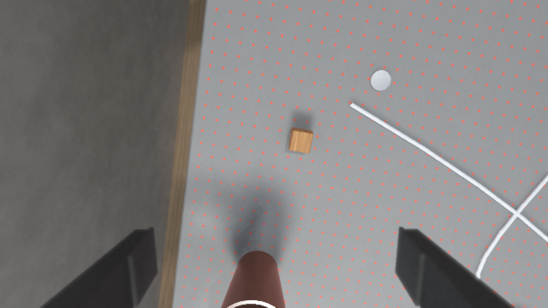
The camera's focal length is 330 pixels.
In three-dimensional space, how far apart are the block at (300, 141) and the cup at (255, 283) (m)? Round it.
0.14 metres
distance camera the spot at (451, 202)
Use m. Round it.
0.36 metres
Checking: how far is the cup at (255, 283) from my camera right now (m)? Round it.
0.30 metres
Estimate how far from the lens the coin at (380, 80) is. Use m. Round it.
0.33 metres
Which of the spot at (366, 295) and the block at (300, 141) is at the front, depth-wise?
the block at (300, 141)
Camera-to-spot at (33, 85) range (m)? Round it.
0.38 metres
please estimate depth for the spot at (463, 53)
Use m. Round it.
0.32 metres
